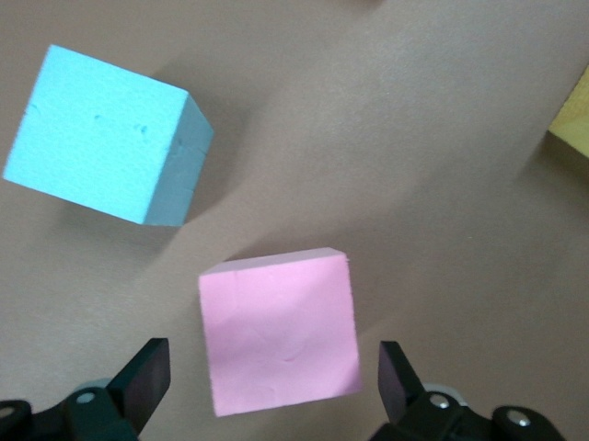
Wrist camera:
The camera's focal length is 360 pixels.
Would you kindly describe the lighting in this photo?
The lighting is fairly dim and uneven, with soft shadows falling across the surface.
Determine the lateral and vertical displacement of the end effector required to align it with the pink block @ <279, 330> in the tool frame. No need to be exact.
Move the gripper 0 centimeters right and 2 centimeters up.
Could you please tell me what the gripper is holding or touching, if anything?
Nothing at the moment
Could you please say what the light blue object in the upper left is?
A foam-like block
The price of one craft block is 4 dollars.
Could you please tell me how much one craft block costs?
One craft block costs 4 dollars.
